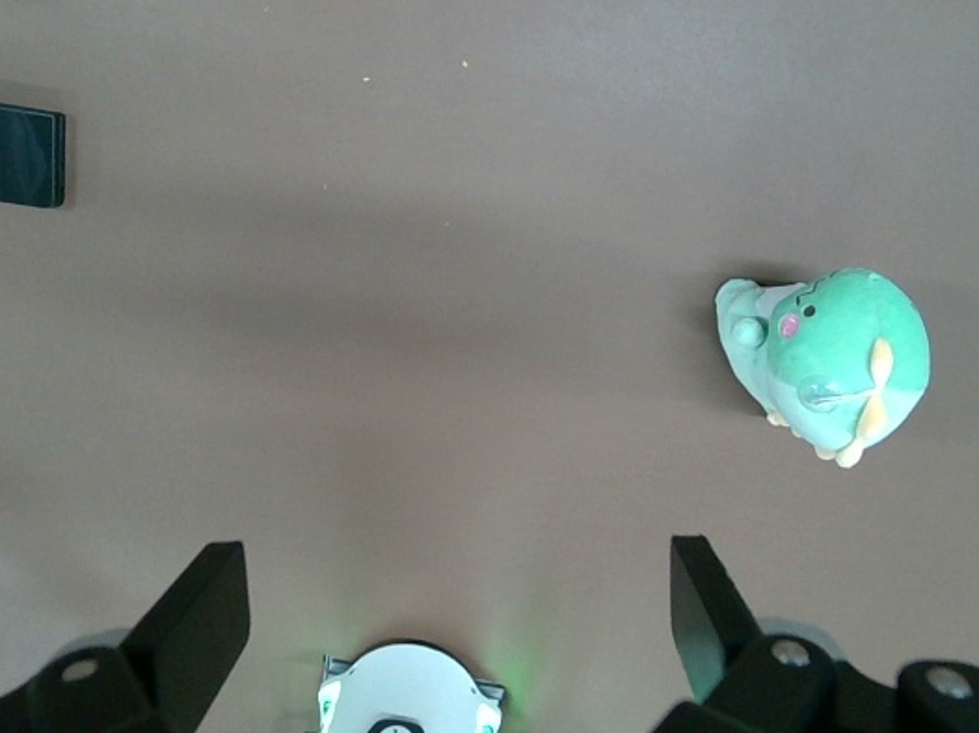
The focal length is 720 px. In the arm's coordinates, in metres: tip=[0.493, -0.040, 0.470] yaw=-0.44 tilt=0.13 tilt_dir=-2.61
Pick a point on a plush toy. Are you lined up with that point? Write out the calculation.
Plush toy: at (831, 350)
Going straight down, the gripper lands at: (527, 239)
Error right in the image: about 0.199 m
Error up in the image: about -0.047 m
Image right, in the arm's axes = (cos(yaw), sin(yaw)) = (cos(-0.44), sin(-0.44)) = (0.905, -0.426)
Image up, in the arm's axes = (-sin(yaw), cos(yaw)) = (0.426, 0.905)
Move = error right * image right + error up * image up = 0.199 * (0.905, -0.426) + (-0.047) * (0.426, 0.905) = (0.160, -0.127) m
Target = tip + move = (0.493, -0.040) + (0.160, -0.127) = (0.653, -0.167) m
Length of the move = sqrt(0.160^2 + (-0.127)^2) = 0.204 m
Lined up (within 0.02 m)? 0.204 >= 0.02, so no
